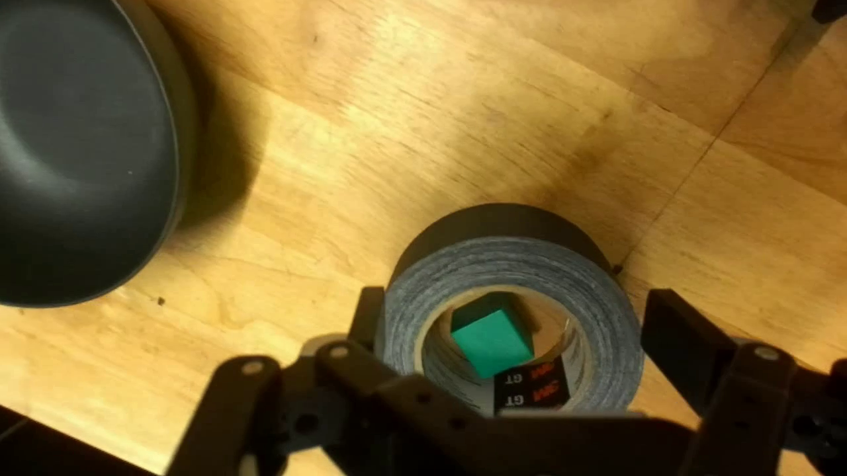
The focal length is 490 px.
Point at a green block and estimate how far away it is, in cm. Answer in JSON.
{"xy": [492, 338], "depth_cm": 25.4}
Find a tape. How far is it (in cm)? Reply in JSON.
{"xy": [501, 245], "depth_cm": 20.8}
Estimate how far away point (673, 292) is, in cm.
15.2
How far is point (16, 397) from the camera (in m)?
0.352
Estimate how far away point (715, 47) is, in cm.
21.2
